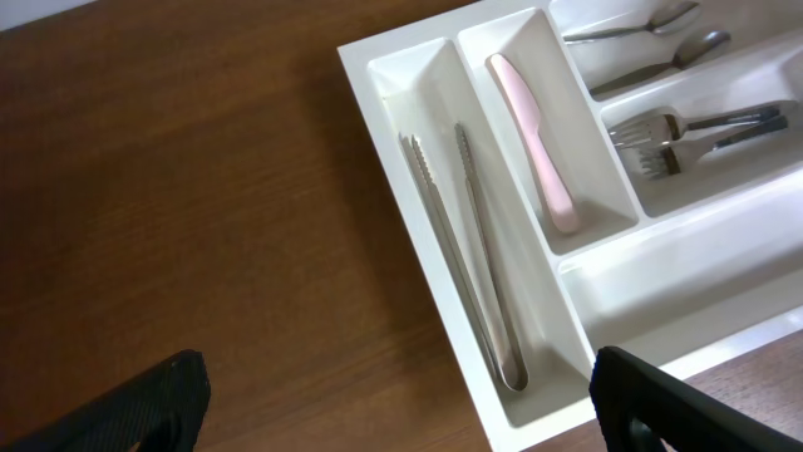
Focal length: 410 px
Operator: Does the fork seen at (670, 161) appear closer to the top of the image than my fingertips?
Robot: Yes.
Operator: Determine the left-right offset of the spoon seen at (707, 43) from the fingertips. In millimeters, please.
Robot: For the spoon seen at (707, 43): 284 mm to the right.
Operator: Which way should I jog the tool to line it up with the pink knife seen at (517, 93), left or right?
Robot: I'd say right.
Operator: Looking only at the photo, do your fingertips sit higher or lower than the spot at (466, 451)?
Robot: In the photo, the fingertips appear higher than the spot at (466, 451).
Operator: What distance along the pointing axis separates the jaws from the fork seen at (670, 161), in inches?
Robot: 11.4 in ahead.
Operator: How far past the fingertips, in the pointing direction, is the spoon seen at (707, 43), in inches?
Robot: The spoon seen at (707, 43): 13.5 in.
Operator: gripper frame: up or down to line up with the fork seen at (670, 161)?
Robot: To aim directly at the fork seen at (670, 161), the end effector must shift, in its own frame, down.
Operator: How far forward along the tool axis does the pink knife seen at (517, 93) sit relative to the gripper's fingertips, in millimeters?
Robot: Something like 316 mm.
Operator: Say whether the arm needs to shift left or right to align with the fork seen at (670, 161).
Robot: Right, I think.
